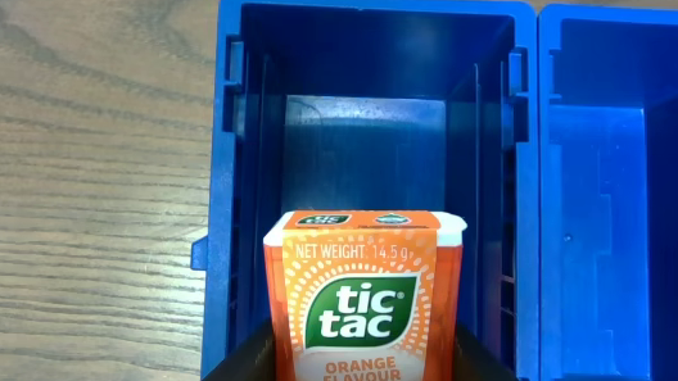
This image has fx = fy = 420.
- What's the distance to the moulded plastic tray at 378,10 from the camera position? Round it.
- About 5 inches
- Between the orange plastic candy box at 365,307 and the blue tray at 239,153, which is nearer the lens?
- The orange plastic candy box
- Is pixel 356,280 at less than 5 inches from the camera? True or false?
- True
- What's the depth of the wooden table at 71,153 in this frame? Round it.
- About 8 inches
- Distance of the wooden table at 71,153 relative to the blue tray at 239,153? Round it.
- About 5 inches
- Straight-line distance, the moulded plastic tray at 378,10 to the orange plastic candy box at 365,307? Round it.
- About 4 inches
